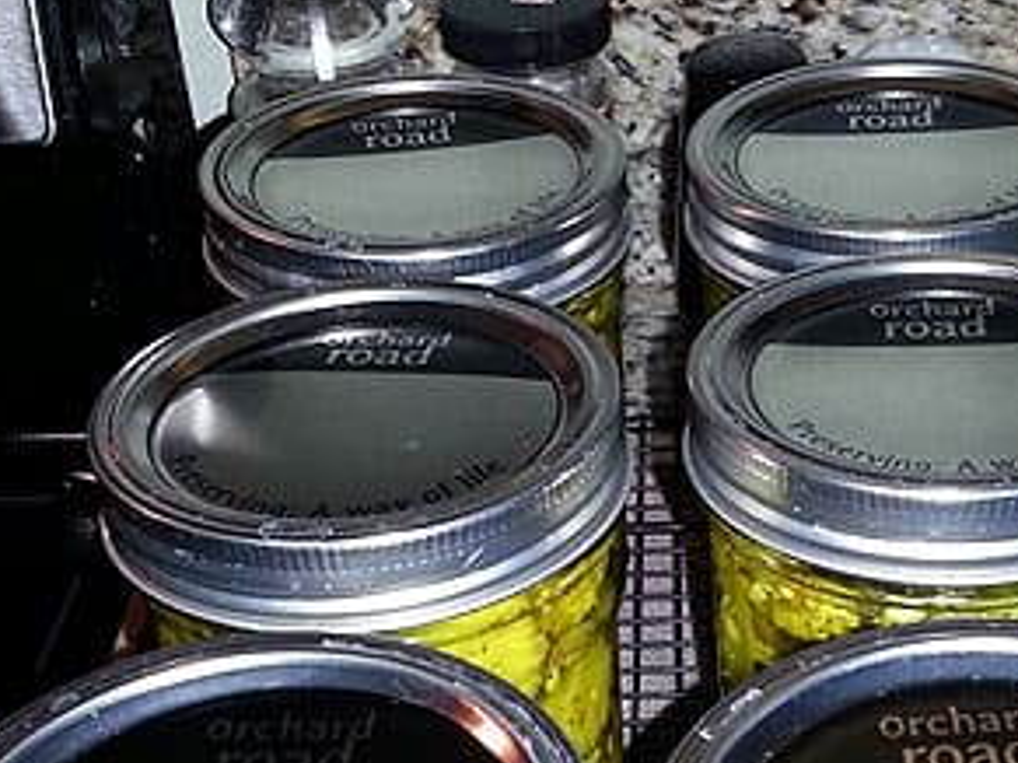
**Estimate how far from the lens the shaker cap @ (309, 8) is. (in millimetres)**
699 mm

